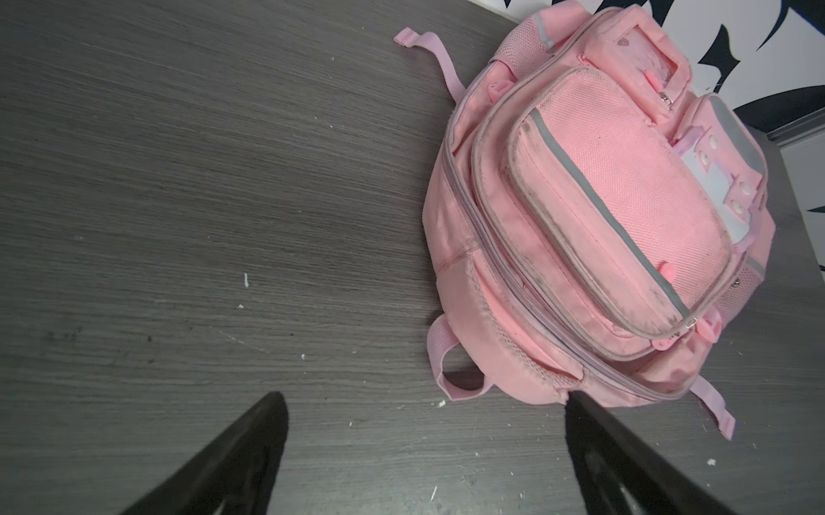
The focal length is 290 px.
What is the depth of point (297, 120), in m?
0.26
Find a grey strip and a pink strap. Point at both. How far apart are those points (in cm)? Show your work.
Grey strip: at (548, 138), depth: about 24.3 cm
Pink strap: at (408, 38), depth: about 32.4 cm
Offset across the image: about 18.1 cm
Depth offset = 32.4 - 24.3 = 8.1 cm
Total distance = sqrt(offset across the image^2 + depth offset^2) = sqrt(18.1^2 + 8.1^2) = 19.8 cm
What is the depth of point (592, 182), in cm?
24.8
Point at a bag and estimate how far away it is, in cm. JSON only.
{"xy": [600, 224], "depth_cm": 24.3}
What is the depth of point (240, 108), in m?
0.25
